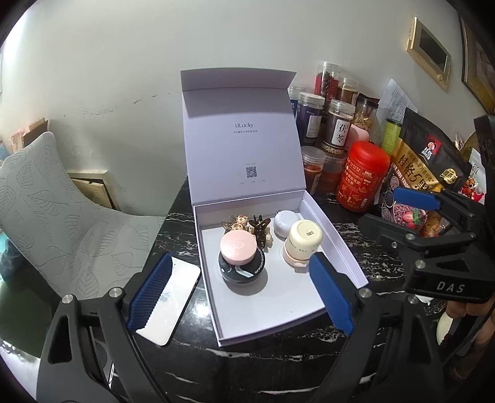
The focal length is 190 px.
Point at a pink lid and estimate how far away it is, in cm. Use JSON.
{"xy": [238, 244], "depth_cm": 25.5}
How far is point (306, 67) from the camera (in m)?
0.374
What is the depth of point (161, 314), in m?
0.220
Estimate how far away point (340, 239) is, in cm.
27.7
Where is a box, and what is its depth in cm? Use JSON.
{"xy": [243, 148], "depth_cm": 33.7}
